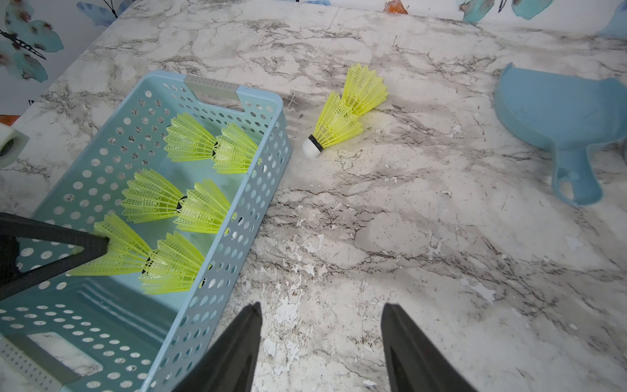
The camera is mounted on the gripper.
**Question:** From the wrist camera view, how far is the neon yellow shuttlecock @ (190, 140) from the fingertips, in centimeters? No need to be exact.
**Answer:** 28 cm

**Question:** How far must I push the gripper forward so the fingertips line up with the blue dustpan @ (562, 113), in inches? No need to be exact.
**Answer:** 9 in

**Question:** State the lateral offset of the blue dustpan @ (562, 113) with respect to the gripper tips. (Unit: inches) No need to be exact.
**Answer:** right by 12 in

